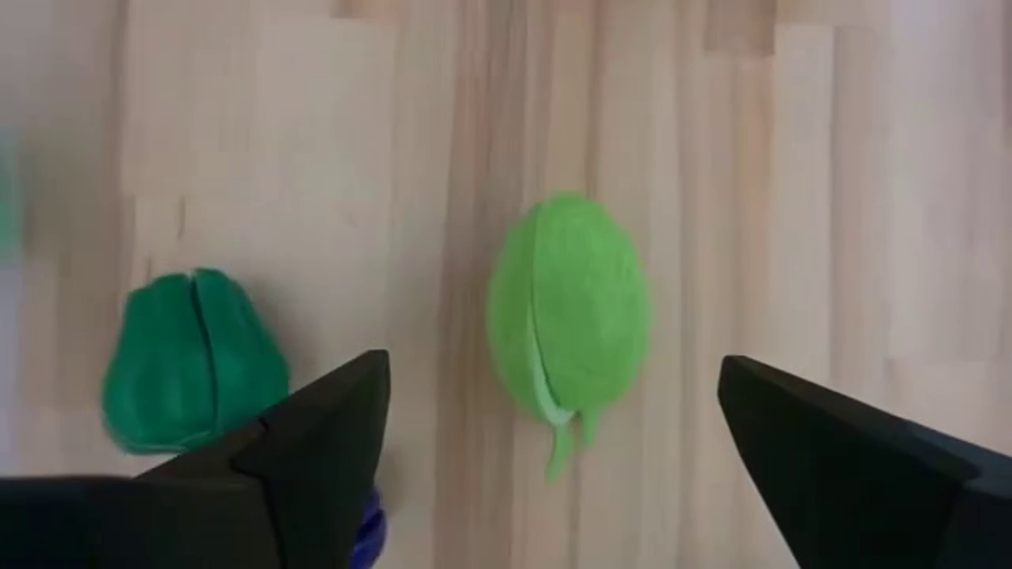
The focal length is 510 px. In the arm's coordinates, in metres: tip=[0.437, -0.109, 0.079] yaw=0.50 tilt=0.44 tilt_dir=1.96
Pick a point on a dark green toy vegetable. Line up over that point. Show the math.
Dark green toy vegetable: pixel (198, 370)
Going straight down, the gripper lands at: (533, 364)
Error right in the image ≈ -0.091 m
Error up in the image ≈ -0.002 m
Image right, in the arm's axes = (cos(yaw), sin(yaw)) = (cos(0.50), sin(0.50)) = (0.878, 0.479)
Image up, in the arm's axes = (-sin(yaw), cos(yaw)) = (-0.479, 0.878)
Move = error right × image right + error up × image up = -0.091 × (0.878, 0.479) + (-0.002) × (-0.479, 0.878) = (-0.079, -0.045) m
Goal = tip + move = (0.437, -0.109) + (-0.079, -0.045) = (0.358, -0.154) m
Distance to move = √((-0.079)² + (-0.045)²) = 0.091 m
Lined up to begin with (within 0.02 m)? 0.091 ≥ 0.02, so no
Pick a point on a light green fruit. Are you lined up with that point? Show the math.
Light green fruit: pixel (566, 318)
Going straight down, the gripper lands at: (533, 364)
Error right in the image ≈ 0.009 m
Error up in the image ≈ 0.012 m
Image right, in the arm's axes = (cos(yaw), sin(yaw)) = (cos(0.50), sin(0.50)) = (0.878, 0.479)
Image up, in the arm's axes = (-sin(yaw), cos(yaw)) = (-0.479, 0.878)
Move = error right × image right + error up × image up = 0.009 × (0.878, 0.479) + 0.012 × (-0.479, 0.878) = (0.002, 0.015) m
Goal = tip + move = (0.437, -0.109) + (0.002, 0.015) = (0.439, -0.094) m
Distance to move = √(0.002² + 0.015²) = 0.015 m
Lined up (within 0.02 m)? 0.015 < 0.02, so yes
